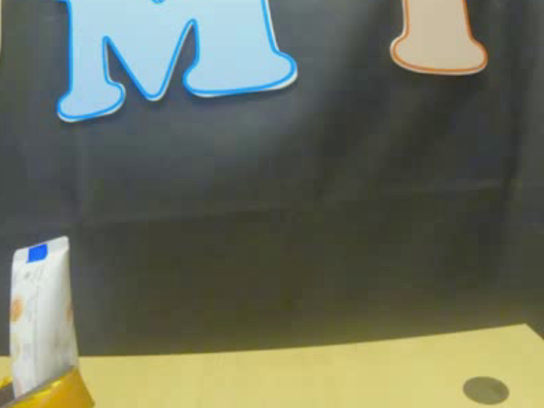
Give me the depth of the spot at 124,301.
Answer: around 688 mm
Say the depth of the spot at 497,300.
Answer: around 641 mm
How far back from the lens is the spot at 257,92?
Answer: around 615 mm
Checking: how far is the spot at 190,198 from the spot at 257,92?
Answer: around 202 mm
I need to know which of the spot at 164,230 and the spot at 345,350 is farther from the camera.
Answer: the spot at 164,230
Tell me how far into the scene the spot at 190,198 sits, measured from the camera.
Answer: around 651 mm
